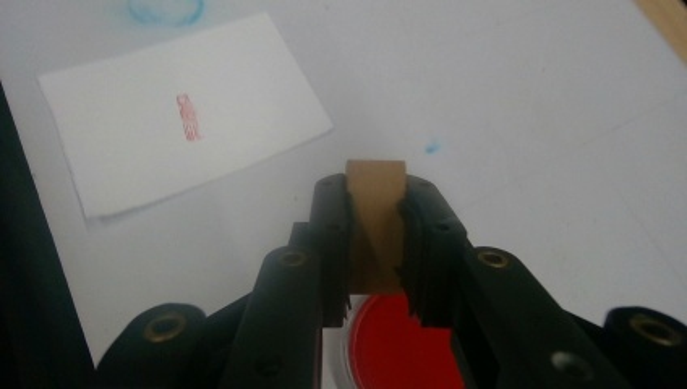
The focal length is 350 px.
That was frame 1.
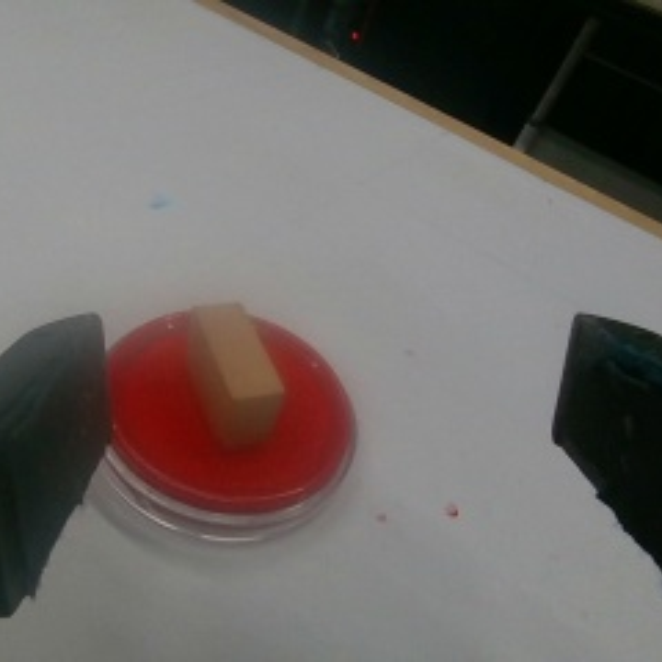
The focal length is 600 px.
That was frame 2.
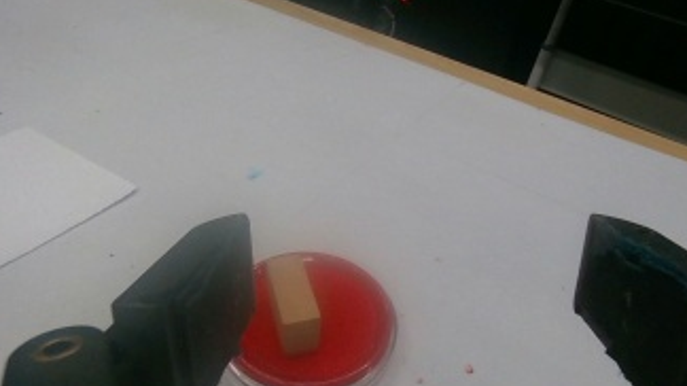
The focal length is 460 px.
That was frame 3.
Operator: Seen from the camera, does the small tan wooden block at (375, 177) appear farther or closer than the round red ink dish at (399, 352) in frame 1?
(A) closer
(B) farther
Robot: (A) closer
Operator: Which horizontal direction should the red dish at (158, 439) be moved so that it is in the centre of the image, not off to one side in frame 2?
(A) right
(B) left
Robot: (A) right
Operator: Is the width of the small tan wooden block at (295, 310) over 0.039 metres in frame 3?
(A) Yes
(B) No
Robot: (B) No
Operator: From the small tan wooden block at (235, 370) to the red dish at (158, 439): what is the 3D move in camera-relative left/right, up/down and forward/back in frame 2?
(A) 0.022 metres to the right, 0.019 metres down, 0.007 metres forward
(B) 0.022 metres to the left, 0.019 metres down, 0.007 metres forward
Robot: (B) 0.022 metres to the left, 0.019 metres down, 0.007 metres forward
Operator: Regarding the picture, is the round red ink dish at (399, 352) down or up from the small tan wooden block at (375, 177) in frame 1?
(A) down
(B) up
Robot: (A) down
